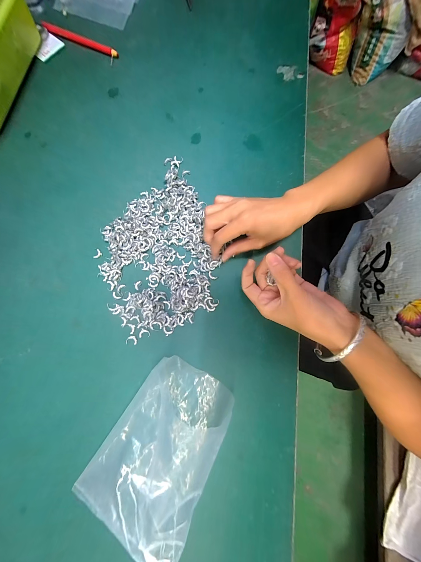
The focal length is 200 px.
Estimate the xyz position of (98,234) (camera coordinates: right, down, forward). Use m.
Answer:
(-0.169, -0.069, 0.297)

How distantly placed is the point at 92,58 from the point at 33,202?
0.979 ft

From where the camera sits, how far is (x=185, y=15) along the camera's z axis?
385 mm

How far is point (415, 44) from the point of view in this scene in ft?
3.514

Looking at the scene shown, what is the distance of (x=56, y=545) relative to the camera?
0.775 feet

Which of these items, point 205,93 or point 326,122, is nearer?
point 205,93

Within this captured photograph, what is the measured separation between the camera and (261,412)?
10.08 inches

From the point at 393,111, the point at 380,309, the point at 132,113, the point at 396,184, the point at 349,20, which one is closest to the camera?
the point at 380,309

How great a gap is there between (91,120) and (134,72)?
4.98 inches

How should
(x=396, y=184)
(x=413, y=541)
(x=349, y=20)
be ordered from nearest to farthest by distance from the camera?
(x=396, y=184) → (x=413, y=541) → (x=349, y=20)

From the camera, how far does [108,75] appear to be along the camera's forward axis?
0.355m

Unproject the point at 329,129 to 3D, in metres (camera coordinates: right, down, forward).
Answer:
(0.729, -0.932, 1.214)

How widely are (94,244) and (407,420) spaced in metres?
0.448

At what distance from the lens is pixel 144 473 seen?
236 mm

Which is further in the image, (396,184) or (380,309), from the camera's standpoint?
(396,184)

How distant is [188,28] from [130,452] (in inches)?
27.67

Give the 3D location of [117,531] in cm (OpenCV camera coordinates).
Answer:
(-10.2, 27.6, 21.8)

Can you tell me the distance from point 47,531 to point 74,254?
34.4 centimetres

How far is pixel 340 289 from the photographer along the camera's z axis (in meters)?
0.313

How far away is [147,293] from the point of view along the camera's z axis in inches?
10.89

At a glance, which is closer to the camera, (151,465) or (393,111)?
(151,465)

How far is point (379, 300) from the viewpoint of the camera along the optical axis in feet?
0.746

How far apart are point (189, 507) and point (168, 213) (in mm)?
361
